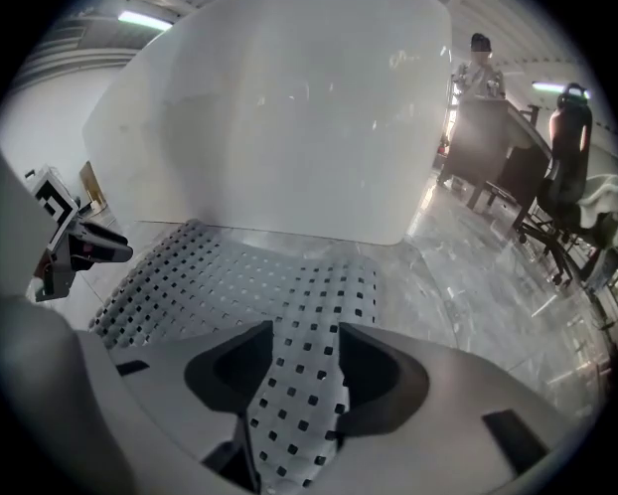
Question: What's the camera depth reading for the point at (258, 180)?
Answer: 11.6 in

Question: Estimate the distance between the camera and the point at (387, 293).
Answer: 9.6 in

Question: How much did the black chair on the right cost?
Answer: Can't tell from the photo.

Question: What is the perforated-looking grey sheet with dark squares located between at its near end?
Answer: Its near end is between the two black gripper jaws.

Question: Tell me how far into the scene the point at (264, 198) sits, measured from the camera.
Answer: 12.5 in

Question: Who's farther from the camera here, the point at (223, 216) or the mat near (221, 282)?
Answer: The point at (223, 216)

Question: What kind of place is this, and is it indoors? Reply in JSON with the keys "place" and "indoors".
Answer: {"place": "workshop or office-like room", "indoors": true}

